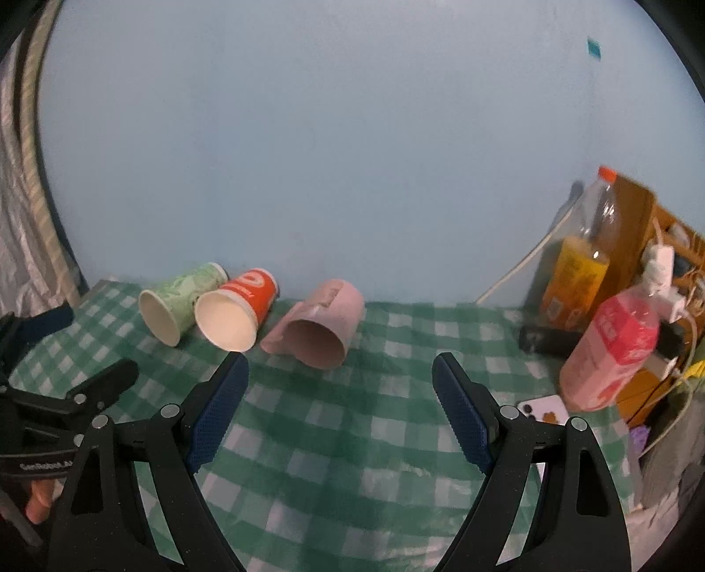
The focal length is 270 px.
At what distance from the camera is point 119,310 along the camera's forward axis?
14.61 inches

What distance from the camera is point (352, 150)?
30.1cm

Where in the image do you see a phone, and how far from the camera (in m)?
(542, 409), 0.227 m

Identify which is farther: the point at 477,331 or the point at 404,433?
the point at 477,331

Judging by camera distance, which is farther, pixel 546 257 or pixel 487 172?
pixel 546 257

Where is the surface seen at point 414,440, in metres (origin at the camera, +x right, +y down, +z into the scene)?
(0.070, 0.149, 0.226)

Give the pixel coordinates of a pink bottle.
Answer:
[613, 352]

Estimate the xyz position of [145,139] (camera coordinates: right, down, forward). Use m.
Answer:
(-0.310, -0.232, 0.298)

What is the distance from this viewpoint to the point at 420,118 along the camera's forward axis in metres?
0.27

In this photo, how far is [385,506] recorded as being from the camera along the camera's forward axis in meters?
0.17

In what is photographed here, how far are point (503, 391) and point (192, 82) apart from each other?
565 mm

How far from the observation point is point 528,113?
9.19 inches

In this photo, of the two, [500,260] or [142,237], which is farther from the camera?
[142,237]

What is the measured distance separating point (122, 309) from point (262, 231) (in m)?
0.31

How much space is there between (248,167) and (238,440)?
32.7 centimetres

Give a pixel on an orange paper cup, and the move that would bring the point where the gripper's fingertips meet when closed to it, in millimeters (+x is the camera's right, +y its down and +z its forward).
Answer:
[240,306], offset (-115, -14, 161)

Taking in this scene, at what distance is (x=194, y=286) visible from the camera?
33.4 cm

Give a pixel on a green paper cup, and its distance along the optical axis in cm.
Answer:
(176, 297), 30.1 cm

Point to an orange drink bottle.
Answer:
[577,273]

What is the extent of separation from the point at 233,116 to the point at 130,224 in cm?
29.3

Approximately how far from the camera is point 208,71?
0.24 metres

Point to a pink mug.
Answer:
(326, 328)

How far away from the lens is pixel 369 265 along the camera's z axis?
388 millimetres
